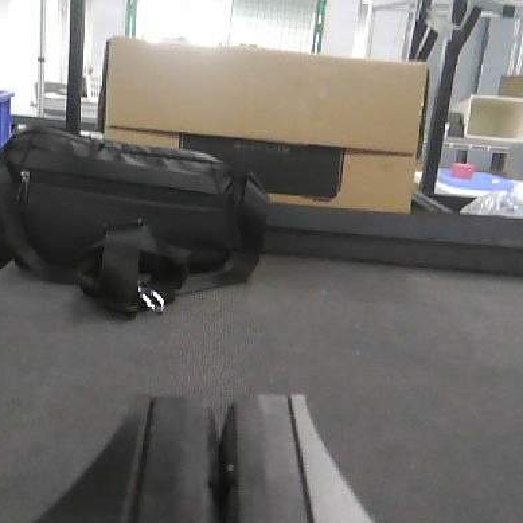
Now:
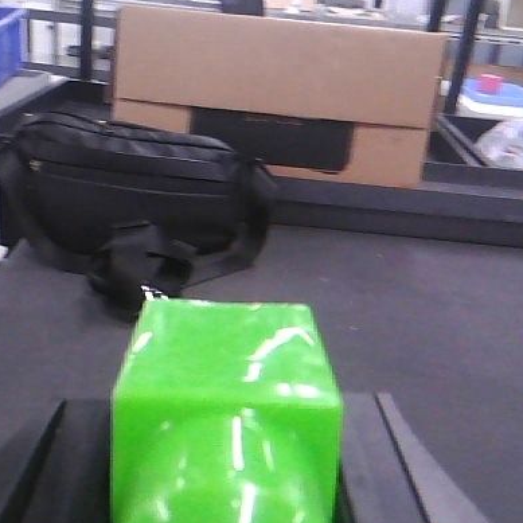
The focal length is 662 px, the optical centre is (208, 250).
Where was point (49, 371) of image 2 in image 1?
[35, 354]
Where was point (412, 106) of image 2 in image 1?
[398, 132]
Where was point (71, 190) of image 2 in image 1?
[62, 200]
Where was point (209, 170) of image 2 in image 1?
[201, 182]
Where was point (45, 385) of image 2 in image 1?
[31, 365]
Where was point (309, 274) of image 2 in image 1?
[307, 289]
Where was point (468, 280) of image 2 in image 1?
[470, 295]
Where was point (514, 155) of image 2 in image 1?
hidden
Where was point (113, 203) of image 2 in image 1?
[104, 214]
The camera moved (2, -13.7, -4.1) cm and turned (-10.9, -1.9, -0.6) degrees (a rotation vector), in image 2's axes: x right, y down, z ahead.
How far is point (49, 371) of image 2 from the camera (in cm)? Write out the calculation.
Same point in image 1: (35, 354)
Lens distortion: small
Corrected for the turn = (35, 354) rotated by (10.9, 1.9, 0.6) degrees = (60, 225)
Disparity in y = 225 − 371 = -146 px
Pixels from centre = 225 − 250 = -25 px
Depth = (focal length × move down − pixels from centre × move ahead) / disparity = (662 × (-13.7) − (-25) × (-4.1)) / (-146) = (-9069.4 − 102.5) / (-146) = -9171.9 / (-146) = 62.8 cm
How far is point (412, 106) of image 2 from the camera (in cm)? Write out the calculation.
Same point in image 1: (398, 132)
Lens distortion: small
Corrected for the turn = (398, 132) rotated by (10.9, 1.9, 0.6) degrees = (435, -4)
Disparity in y = -4 − 106 = -110 px
Pixels from centre = -4 − 250 = -254 px
Depth = (focal length × move down − pixels from centre × move ahead) / disparity = (662 × (-13.7) − (-254) × (-4.1)) / (-110) = (-9069.4 − 1041.4) / (-110) = -10110.8 / (-110) = 91.9 cm
